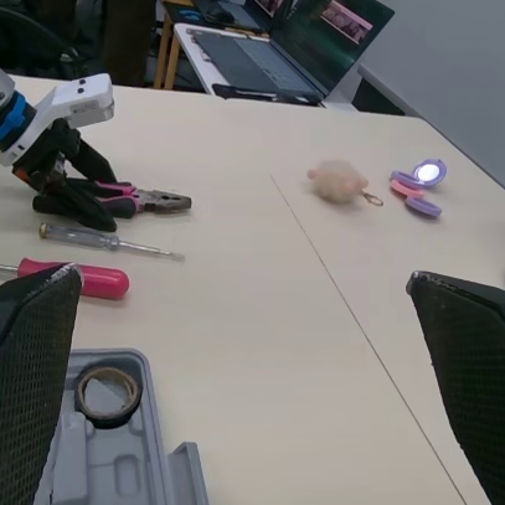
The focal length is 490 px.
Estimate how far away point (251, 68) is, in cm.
109.9
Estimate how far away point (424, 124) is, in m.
0.857
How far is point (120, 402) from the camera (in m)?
0.309
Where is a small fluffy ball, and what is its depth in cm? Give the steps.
Pixel: (343, 179)
Edges: (344, 161), (344, 204)
Apparent size = 204 - 161 = 43 px
Actual size: about 4.8 cm
Distance = focal length * actual size / apparent size = 490 * 4.8 / 43 = 54.7 cm
